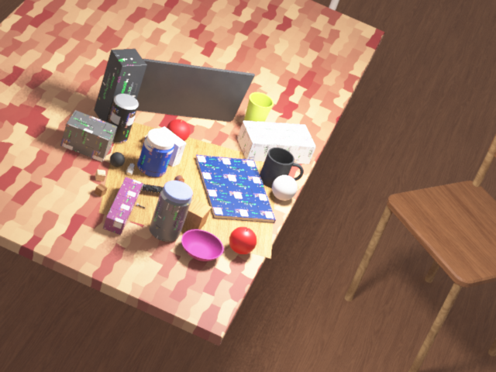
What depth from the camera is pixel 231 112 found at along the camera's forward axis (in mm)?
3996

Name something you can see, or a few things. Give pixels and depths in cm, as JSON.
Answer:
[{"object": "box", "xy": [88, 136], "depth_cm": 368.0}]

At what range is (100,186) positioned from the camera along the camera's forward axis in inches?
141.73

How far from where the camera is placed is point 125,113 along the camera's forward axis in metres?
3.733

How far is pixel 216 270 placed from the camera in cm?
351.3

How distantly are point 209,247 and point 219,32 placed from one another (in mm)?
1042

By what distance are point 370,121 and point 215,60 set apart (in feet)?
5.899

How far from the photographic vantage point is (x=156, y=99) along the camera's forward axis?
12.836 feet

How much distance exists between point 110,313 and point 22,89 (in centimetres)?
100.9

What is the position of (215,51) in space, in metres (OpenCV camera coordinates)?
(-0.097, -0.405, 4.302)

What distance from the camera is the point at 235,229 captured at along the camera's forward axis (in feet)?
11.719

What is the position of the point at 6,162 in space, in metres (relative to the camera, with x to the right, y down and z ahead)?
(-0.608, -0.060, 3.599)

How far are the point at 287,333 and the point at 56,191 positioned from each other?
143.3cm

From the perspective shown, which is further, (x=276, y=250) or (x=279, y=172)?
(x=276, y=250)

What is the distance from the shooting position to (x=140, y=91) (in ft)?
12.725

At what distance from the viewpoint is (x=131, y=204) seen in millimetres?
3551

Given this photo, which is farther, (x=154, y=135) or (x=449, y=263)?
(x=449, y=263)
